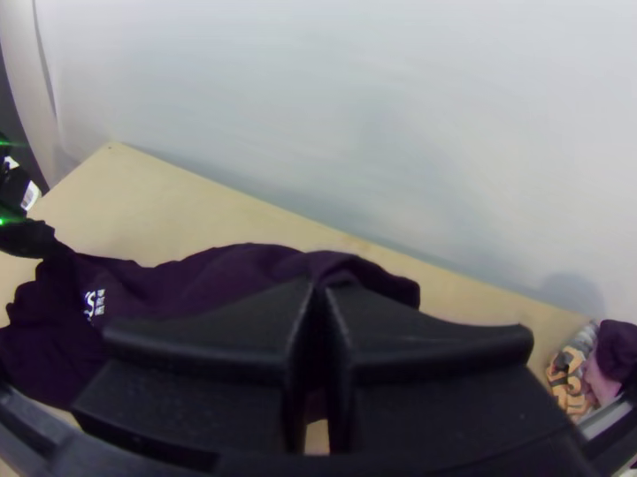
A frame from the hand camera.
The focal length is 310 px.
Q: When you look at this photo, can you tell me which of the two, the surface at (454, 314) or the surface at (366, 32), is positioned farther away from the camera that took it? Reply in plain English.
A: It's the surface at (454, 314).
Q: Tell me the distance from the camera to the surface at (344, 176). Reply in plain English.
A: Roughly 44.5 cm from the viewpoint.
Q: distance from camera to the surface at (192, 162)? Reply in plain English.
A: About 53.1 cm from the camera.
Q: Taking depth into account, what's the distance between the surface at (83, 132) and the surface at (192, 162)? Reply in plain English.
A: The distance is about 41.5 cm.
